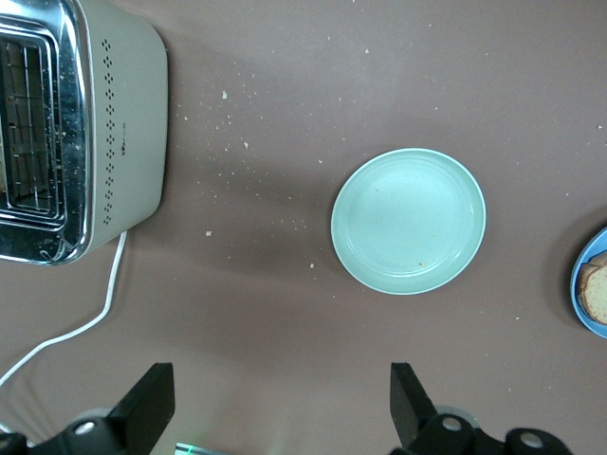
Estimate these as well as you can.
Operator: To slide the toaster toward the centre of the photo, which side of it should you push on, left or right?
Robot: left
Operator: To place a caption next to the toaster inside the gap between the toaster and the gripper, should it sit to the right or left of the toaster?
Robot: right
